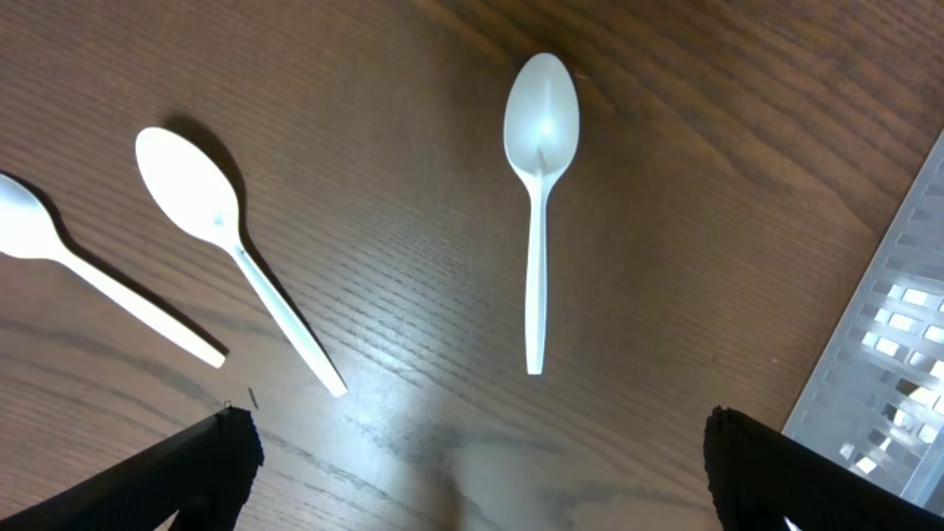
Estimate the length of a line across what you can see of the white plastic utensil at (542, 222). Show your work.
Physical span ≈ 16.8 cm
Endpoints: (542, 53), (542, 370)
Span in the image = 370 - 53 = 317 px
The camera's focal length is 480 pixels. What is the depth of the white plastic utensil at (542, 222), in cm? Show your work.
Distance from the camera = focal length * physical span / span in the image = 480 * 16.8 / 317 = 25.4 cm
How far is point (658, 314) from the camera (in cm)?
26.9
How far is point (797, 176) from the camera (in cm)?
25.5
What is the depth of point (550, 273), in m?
0.26
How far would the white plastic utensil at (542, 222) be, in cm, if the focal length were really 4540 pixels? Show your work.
Distance from the camera = focal length * physical span / span in the image = 4540 * 16.8 / 317 = 240.6 cm
